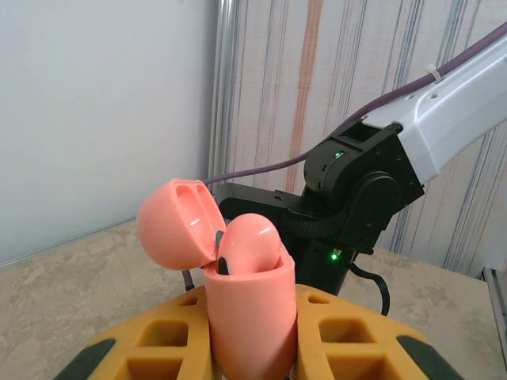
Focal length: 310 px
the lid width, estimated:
2.5cm
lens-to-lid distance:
7.5cm
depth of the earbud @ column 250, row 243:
7.4cm
